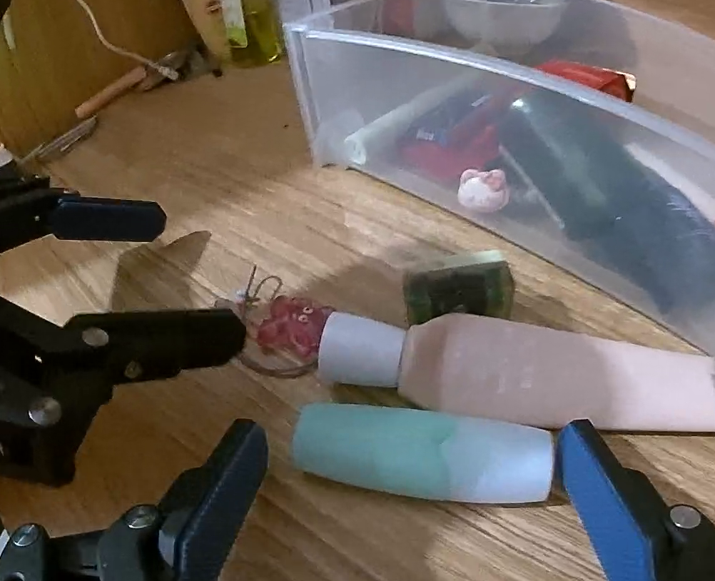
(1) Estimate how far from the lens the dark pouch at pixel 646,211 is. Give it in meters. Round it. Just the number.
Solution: 0.11
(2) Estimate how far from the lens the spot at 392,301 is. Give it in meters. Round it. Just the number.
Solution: 0.16
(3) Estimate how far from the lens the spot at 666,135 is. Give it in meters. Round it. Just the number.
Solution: 0.09
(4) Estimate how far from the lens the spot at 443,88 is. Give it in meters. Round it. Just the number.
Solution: 0.14
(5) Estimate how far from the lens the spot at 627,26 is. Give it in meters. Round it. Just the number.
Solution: 0.18
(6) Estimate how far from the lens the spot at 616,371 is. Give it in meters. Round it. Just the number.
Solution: 0.12
